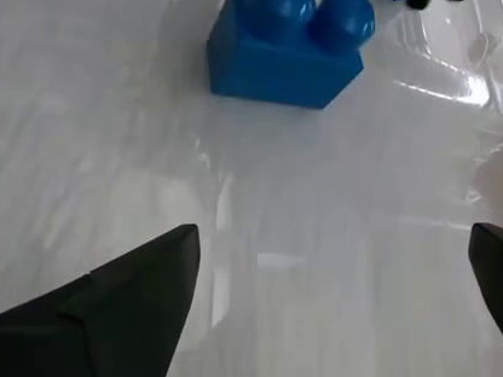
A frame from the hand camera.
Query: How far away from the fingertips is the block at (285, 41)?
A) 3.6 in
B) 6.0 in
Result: A
